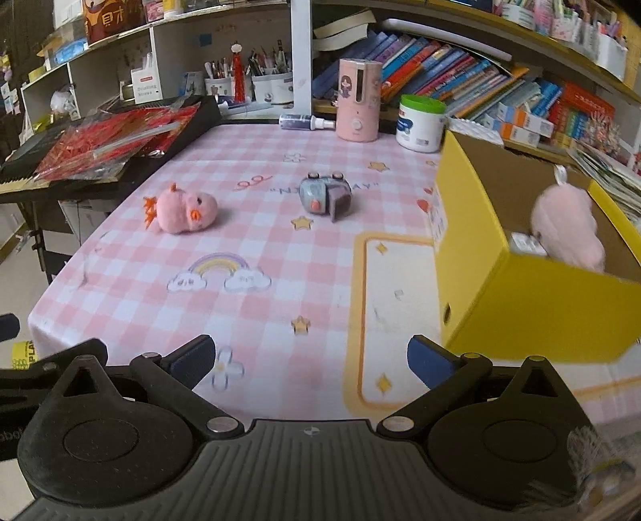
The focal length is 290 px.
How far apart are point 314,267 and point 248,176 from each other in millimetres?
227

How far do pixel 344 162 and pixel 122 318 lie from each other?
0.406 meters

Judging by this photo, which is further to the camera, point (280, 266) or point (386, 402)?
point (280, 266)

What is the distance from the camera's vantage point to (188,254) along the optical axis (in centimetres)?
32.3

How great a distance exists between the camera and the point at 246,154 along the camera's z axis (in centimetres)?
51.6

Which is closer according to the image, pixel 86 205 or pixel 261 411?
pixel 261 411

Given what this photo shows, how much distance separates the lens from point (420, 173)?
0.467 m

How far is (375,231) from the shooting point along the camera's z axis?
0.353 m

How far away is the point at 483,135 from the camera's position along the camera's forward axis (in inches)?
19.86

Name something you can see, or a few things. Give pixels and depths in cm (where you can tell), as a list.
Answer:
- green lid (422, 104): 47.2 cm
- small spray bottle (307, 122): 59.0 cm
- pale pink plush (569, 229)
- pink canister (357, 100): 49.6 cm
- open yellow box (533, 297): 16.3 cm

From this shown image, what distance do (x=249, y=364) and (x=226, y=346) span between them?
0.027m

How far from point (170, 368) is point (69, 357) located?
67 millimetres

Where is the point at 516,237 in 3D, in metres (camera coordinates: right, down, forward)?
(0.222, -0.031, 0.265)

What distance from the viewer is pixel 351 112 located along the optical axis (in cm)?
51.9

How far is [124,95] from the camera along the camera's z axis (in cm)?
78.8

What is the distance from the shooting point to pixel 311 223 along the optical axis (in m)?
0.361

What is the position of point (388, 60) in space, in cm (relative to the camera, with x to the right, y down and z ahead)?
(18.4, -48.1, 56.2)

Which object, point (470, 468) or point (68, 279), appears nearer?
point (470, 468)
